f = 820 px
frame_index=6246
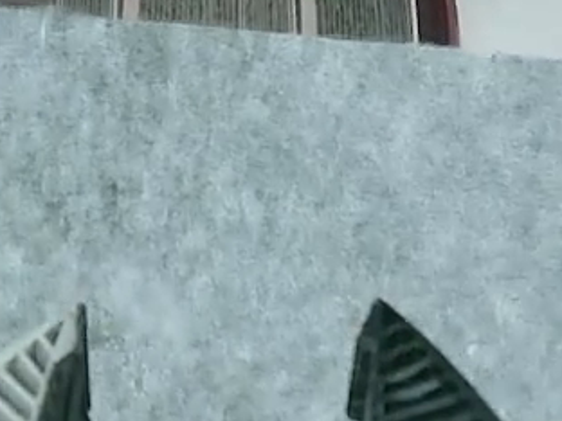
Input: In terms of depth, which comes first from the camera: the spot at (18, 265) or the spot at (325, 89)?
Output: spot at (18, 265)
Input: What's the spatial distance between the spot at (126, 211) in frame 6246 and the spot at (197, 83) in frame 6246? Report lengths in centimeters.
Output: 3.9
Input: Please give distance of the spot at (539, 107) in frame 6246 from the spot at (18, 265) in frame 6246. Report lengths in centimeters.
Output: 14.9
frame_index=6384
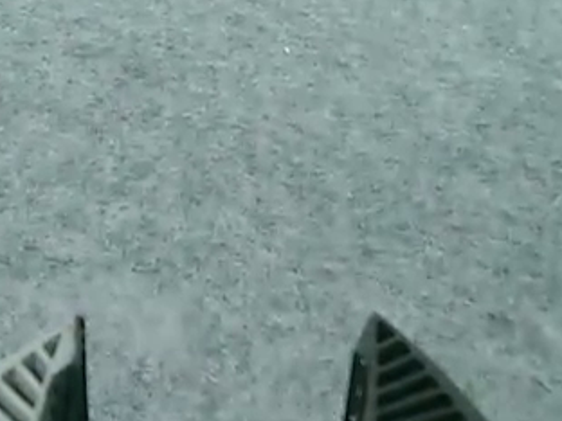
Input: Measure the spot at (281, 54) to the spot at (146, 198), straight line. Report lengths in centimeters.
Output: 8.6
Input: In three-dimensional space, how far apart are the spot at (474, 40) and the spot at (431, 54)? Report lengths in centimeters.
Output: 2.2
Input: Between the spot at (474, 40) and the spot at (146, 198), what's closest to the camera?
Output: spot at (146, 198)
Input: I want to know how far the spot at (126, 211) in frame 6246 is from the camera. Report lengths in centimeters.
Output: 20.3
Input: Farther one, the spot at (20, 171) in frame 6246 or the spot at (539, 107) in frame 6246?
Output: spot at (539, 107) in frame 6246
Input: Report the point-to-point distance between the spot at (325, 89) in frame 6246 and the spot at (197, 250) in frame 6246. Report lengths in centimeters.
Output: 5.7
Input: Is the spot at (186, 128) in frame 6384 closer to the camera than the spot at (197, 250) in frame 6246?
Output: no
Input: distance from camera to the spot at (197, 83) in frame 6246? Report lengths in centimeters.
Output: 21.5
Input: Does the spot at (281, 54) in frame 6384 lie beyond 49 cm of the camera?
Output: no
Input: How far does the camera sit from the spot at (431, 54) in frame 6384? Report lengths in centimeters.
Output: 32.0
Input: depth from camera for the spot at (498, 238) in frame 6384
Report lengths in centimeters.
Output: 27.0
